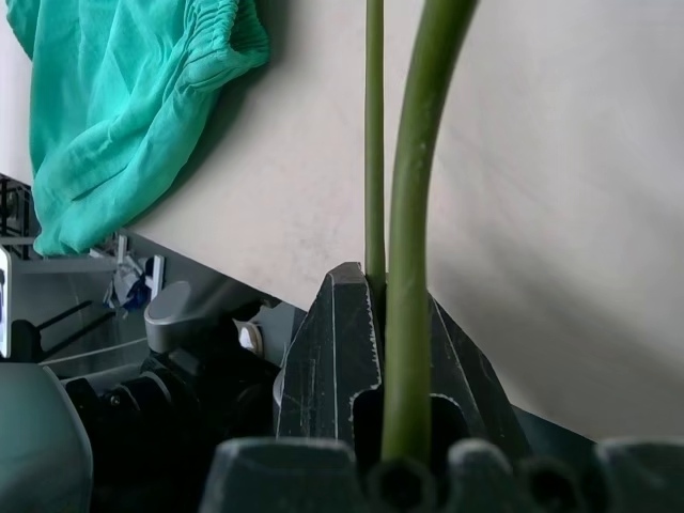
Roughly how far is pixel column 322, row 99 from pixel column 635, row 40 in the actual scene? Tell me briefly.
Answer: Around 3.6 inches.
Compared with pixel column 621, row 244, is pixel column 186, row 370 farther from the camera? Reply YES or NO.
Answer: YES.
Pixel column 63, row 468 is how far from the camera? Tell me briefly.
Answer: Approximately 8.9 inches.
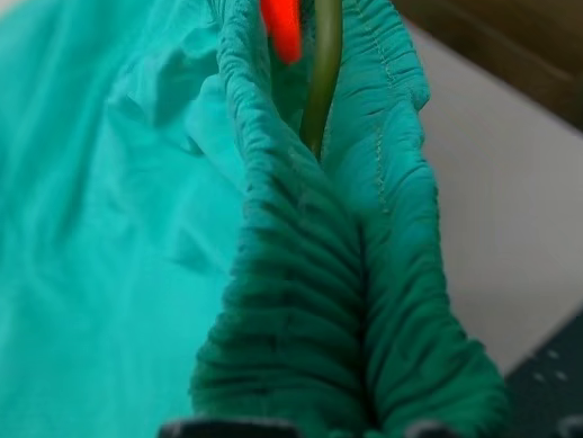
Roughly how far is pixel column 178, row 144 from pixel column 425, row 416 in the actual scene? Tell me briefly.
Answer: Around 5.9 inches.
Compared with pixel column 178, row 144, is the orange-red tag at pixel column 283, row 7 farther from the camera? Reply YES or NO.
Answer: NO.
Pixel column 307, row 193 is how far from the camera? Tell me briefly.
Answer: Approximately 3.4 inches.
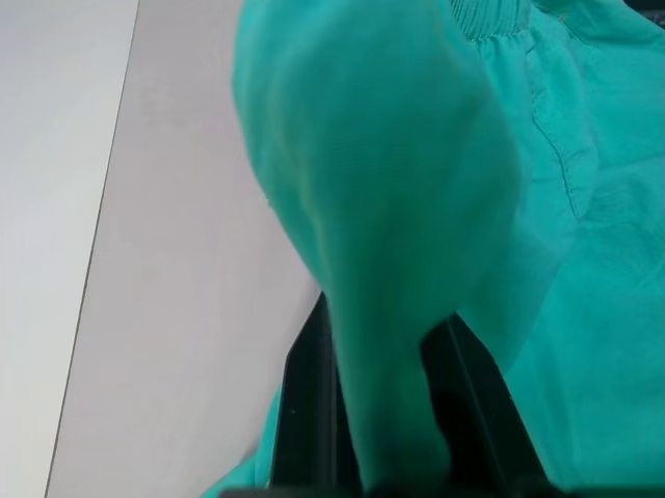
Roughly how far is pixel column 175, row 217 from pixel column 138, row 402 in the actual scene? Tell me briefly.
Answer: Around 4.5 inches.
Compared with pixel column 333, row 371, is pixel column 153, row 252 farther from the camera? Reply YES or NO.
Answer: YES.
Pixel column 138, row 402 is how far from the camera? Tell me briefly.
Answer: Approximately 8.4 inches.
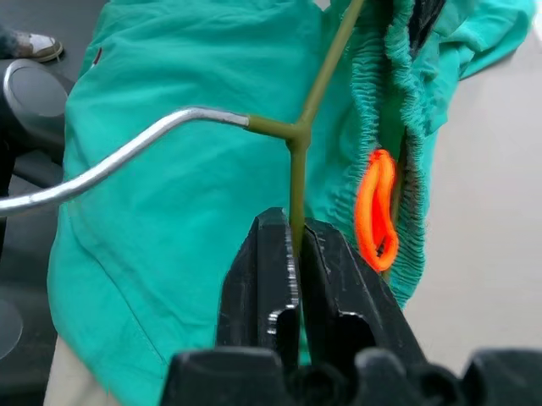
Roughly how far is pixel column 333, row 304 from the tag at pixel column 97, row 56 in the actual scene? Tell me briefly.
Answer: Around 9.5 inches.
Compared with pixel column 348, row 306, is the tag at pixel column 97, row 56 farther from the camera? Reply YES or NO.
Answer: YES.
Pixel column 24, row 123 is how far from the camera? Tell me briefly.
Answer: Approximately 11.2 inches.
